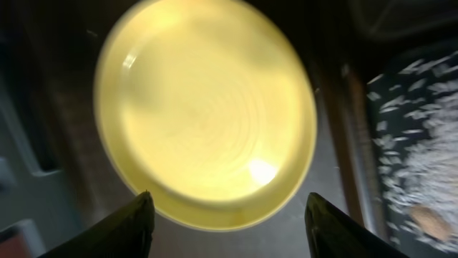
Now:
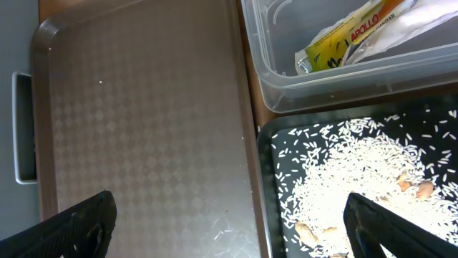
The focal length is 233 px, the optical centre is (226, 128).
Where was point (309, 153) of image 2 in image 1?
[443, 100]
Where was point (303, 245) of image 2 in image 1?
[423, 235]
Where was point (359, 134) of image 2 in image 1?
out of view
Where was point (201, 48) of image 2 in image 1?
out of view
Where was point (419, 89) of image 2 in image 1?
out of view
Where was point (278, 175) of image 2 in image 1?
[380, 141]
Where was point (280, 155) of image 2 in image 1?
[386, 108]
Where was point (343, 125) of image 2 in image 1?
out of view
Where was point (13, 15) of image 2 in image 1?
out of view
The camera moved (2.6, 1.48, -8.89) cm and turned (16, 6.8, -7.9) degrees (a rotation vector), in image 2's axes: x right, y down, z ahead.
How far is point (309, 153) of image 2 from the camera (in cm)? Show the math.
Match in image 1: (443, 100)
Lens distortion: small
Without the rotation = (443, 100) rotated by (-16, -6.8, 7.9) degrees = (398, 191)
Shift in x = 398 − 309 = 89 px
Pixels from centre = 398 − 226 = 172 px
Depth = (focal length × move right − pixels from centre × move ahead) / shift = (233 × 2.6 − 172 × (-8.89)) / 89 = (605.8 − (-1529.08)) / 89 = 2134.88 / 89 = 24.0 cm
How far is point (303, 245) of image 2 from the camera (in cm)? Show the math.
Match in image 1: (423, 235)
Lens distortion: small
Without the rotation = (423, 235) rotated by (-16, -6.8, 7.9) degrees = (391, 342)
Shift in y = 342 − 245 = 97 px
Pixels from centre = 342 − 128 = 214 px
Depth = (focal length × move down − pixels from centre × move ahead) / shift = (233 × 1.48 − 214 × (-8.89)) / 97 = (344.84 − (-1902.46)) / 97 = 2247.3 / 97 = 23.2 cm
